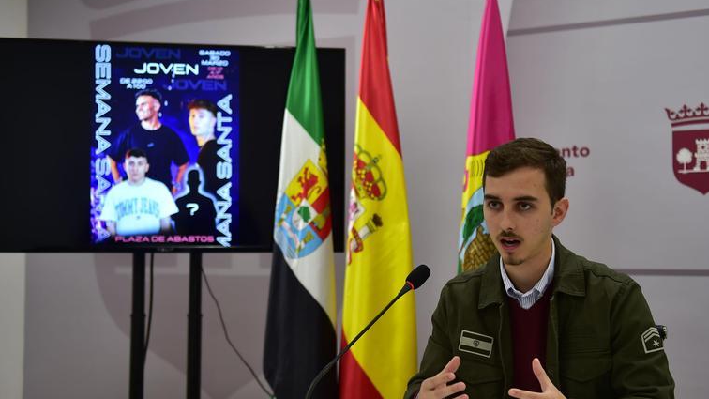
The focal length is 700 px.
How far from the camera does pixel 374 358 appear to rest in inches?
114

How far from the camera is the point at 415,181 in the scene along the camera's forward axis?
11.3 ft

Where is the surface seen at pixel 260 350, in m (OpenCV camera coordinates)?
(-0.50, 0.79, 3.68)

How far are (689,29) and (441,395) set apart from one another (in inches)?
87.5

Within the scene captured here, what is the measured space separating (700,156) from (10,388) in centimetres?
367

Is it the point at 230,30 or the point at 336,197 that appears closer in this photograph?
the point at 336,197

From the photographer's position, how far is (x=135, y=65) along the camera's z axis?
3045 mm

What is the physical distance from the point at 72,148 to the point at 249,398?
1.56 m

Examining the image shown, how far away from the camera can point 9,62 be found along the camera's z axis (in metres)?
3.03

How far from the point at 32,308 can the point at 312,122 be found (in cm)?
207

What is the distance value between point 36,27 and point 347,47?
6.04 feet

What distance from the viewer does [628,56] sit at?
10.1 ft

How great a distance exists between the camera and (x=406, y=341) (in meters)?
2.90

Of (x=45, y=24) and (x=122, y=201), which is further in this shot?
(x=45, y=24)

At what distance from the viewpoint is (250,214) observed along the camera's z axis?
308cm

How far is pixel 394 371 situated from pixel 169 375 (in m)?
1.46

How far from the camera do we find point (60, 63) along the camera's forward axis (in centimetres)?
305

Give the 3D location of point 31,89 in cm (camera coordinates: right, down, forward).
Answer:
(-139, -47, 303)

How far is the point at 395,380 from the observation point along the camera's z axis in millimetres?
2889

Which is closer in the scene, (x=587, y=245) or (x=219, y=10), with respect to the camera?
(x=587, y=245)

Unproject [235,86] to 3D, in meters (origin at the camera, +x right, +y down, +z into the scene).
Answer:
(-0.52, -0.49, 3.10)
